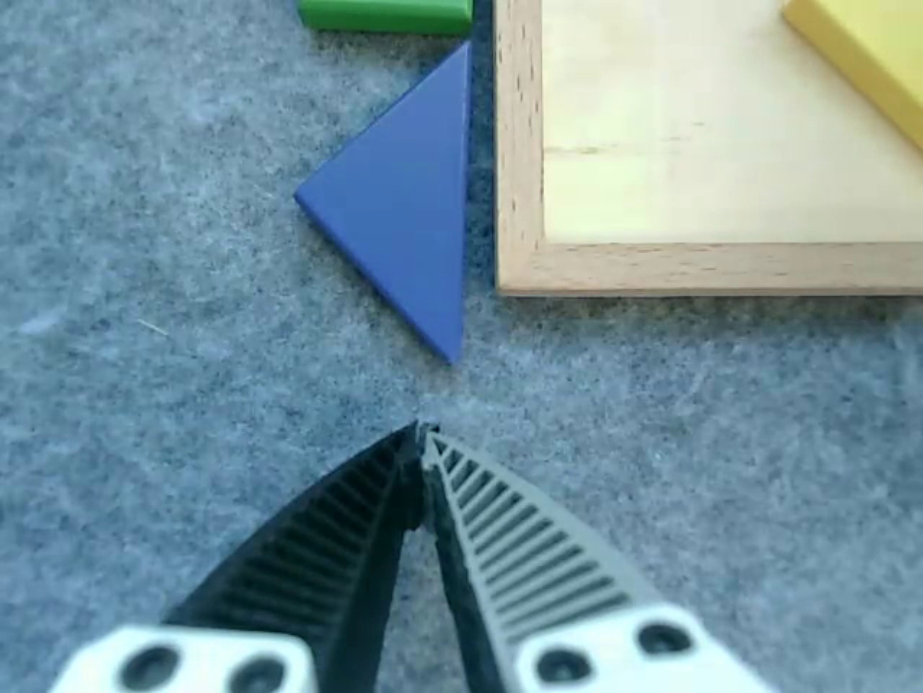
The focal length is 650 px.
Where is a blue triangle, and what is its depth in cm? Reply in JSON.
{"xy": [390, 195], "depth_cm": 12.7}
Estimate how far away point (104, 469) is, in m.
0.13
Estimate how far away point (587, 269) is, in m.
0.13
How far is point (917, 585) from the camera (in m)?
0.13
